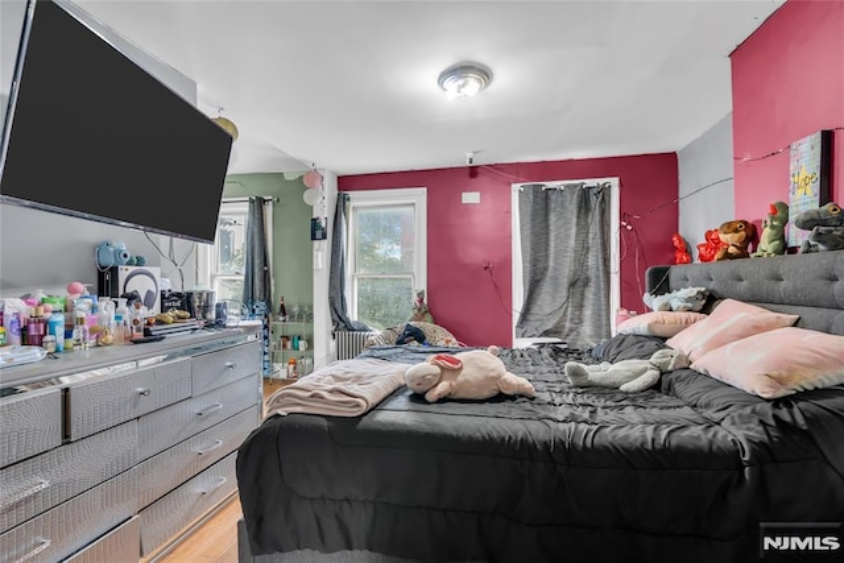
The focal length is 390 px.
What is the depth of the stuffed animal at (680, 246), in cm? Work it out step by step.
Opposite edges: (677, 232), (681, 264)
Actual span ≈ 28.6 cm
Span in pixels = √((681 - 677)² + (264 - 232)²) = 32 px
Depth = focal length · actual span / span in pixels = 390 · 28.6 / 32 = 348.6 cm
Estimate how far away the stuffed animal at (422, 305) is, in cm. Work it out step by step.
Opposite edges: (422, 289), (422, 322)
Actual span ≈ 35.9 cm
Span in pixels = 322 - 289 = 33 px
Depth = focal length · actual span / span in pixels = 390 · 35.9 / 33 = 424.3 cm
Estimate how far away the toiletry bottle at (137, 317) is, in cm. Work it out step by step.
Opposite edges: (137, 299), (138, 338)
Actual span ≈ 18.0 cm
Span in pixels = √((138 - 137)² + (338 - 299)²) = 39 px
Depth = focal length · actual span / span in pixels = 390 · 18.0 / 39 = 180.0 cm
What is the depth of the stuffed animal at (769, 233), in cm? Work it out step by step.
Opposite edges: (783, 201), (766, 257)
Actual span ≈ 26.9 cm
Span in pixels = √((783 - 766)² + (257 - 201)²) = 59 px
Depth = focal length · actual span / span in pixels = 390 · 26.9 / 59 = 177.8 cm
